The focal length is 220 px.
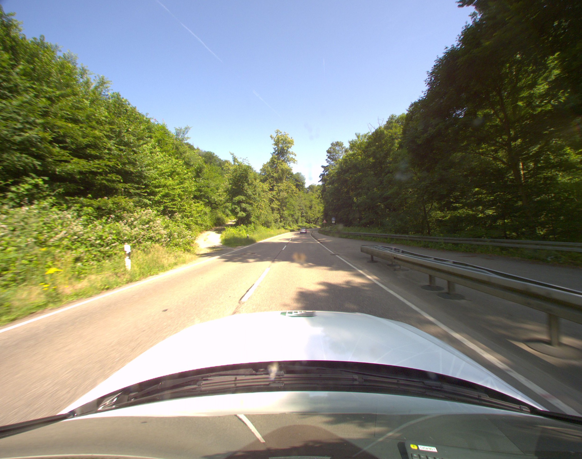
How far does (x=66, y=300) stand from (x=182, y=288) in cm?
231

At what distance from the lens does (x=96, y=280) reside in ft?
19.6

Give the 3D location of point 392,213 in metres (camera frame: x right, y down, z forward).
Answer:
(11.35, -1.68, 25.40)

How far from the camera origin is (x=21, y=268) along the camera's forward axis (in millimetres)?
5094

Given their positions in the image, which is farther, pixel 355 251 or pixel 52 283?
pixel 355 251

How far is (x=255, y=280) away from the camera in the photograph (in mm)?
6554

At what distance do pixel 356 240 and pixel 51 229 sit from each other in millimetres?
22238

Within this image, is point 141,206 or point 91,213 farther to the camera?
point 141,206

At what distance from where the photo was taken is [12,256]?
19.6 ft

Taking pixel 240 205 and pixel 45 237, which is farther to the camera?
pixel 240 205

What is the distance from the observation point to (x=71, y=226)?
8.06 meters

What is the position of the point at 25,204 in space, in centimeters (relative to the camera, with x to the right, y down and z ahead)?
(-1010, -88, 816)

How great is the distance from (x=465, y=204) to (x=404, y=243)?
499cm

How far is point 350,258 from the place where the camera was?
36.7 ft

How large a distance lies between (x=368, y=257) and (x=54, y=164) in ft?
49.1

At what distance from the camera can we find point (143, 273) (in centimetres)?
722

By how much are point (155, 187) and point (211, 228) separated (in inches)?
814

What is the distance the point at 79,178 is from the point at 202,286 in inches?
391

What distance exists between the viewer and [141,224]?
38.3ft

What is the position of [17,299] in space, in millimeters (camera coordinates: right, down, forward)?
(-5472, 1400, 4299)

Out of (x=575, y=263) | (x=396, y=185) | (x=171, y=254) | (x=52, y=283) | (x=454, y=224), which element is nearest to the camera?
(x=52, y=283)

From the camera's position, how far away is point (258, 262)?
10241 mm

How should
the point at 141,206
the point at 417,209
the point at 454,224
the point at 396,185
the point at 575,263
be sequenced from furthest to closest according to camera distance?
the point at 396,185 → the point at 417,209 → the point at 454,224 → the point at 141,206 → the point at 575,263
